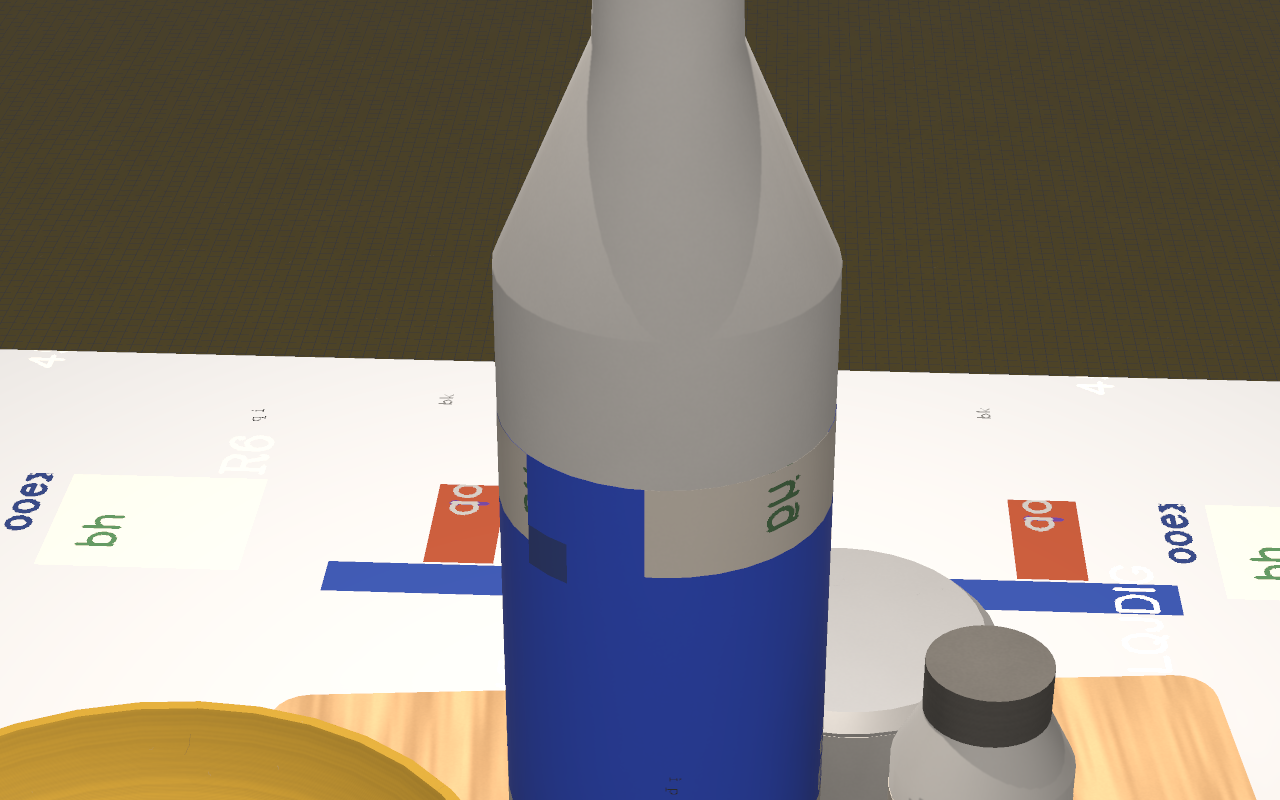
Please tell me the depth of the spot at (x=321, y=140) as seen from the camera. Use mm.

3051

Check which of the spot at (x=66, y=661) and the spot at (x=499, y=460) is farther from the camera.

spot at (x=66, y=661)

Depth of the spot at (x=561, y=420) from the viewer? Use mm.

559

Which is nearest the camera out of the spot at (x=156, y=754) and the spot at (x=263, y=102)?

spot at (x=156, y=754)

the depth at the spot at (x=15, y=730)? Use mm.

667

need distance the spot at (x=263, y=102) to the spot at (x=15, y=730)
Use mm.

2532

